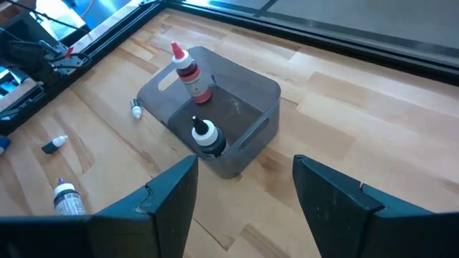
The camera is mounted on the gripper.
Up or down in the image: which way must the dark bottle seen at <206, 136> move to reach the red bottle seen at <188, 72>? up
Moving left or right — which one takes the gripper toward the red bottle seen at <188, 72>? left
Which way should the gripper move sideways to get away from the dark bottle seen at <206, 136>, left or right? right
